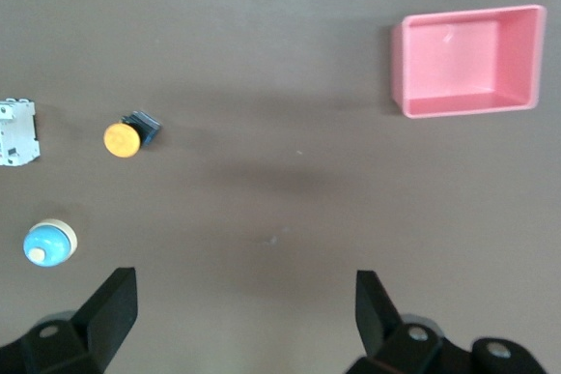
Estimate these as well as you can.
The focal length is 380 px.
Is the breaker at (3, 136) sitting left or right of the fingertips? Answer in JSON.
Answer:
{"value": "left"}
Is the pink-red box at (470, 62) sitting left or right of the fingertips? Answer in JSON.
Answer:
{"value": "right"}
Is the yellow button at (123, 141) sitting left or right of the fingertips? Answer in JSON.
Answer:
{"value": "left"}
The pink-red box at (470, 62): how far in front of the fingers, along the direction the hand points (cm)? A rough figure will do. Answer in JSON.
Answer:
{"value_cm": 31}
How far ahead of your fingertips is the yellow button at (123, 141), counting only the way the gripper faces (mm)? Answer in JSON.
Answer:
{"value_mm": 260}
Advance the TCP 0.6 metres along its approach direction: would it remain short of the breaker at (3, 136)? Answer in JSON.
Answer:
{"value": false}
